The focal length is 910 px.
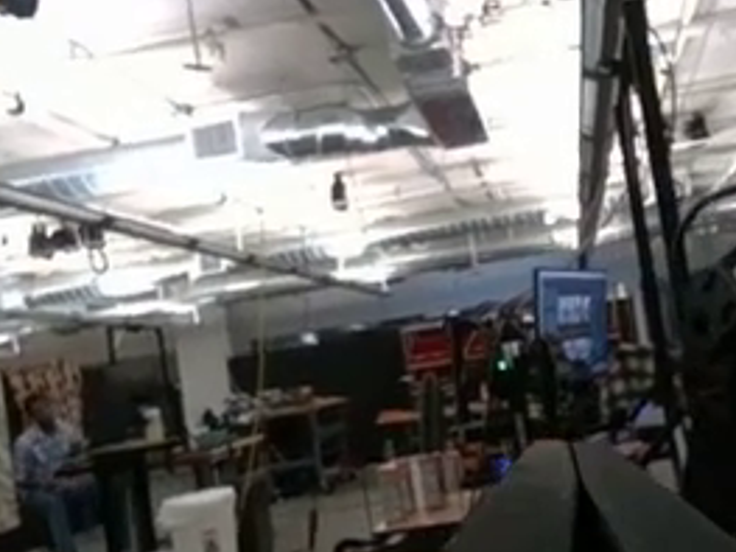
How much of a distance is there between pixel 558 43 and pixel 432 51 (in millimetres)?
712

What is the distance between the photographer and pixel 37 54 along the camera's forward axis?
4555mm

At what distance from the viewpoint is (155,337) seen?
5942 millimetres

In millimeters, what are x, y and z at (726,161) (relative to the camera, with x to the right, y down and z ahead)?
(2140, -690, 5218)

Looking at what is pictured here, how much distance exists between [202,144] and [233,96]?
0.384m

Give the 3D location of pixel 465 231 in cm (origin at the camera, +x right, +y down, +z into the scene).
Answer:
(63.0, -27.8, 570.7)

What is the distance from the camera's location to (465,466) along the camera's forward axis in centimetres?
227.1

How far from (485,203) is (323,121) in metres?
1.112

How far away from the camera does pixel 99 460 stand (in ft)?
18.736

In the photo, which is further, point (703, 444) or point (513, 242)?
point (513, 242)

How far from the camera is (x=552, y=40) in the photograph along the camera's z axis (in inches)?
182.26

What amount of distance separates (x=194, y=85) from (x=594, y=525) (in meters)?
5.219

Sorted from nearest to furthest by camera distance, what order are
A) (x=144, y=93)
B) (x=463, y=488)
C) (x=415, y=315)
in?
(x=463, y=488) < (x=144, y=93) < (x=415, y=315)

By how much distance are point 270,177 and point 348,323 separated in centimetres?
105.3

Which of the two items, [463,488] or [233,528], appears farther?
[233,528]

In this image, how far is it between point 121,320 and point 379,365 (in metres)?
1.643

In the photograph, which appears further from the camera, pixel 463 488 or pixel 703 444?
pixel 463 488

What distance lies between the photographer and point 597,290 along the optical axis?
10.438ft

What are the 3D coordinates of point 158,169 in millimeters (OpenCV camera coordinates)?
(-1211, -619, 5616)

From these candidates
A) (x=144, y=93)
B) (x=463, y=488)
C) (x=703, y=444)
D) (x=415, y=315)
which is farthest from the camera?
(x=415, y=315)

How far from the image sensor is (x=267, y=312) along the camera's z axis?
599.9 centimetres

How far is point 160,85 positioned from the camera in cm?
505.7

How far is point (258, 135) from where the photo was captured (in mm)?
5485
